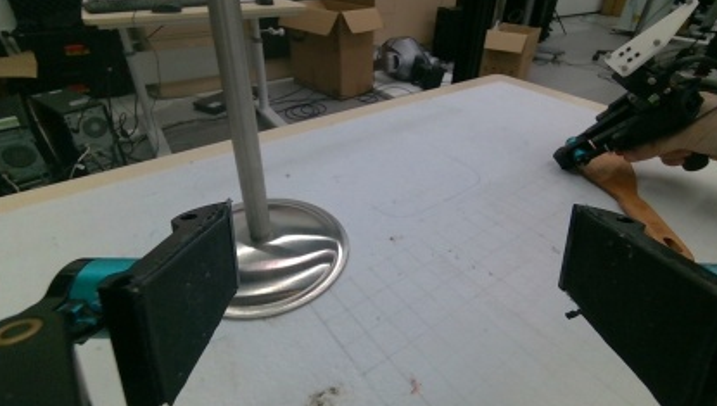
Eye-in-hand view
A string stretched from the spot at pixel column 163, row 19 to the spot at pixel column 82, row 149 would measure 0.58m.
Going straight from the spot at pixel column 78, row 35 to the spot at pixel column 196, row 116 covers 0.80m.
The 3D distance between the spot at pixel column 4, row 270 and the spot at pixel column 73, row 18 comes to 2.53m.
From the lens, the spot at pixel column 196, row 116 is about 2.12m away.
